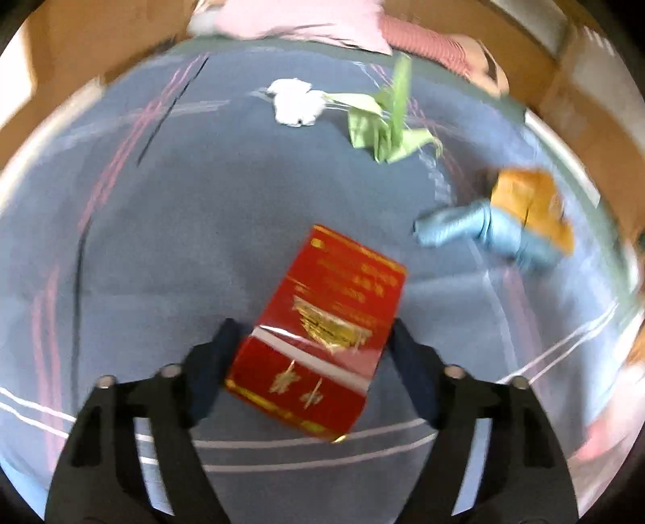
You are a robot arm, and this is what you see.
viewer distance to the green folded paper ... 18 centimetres
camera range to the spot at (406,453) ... 9 centimetres
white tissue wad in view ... Yes
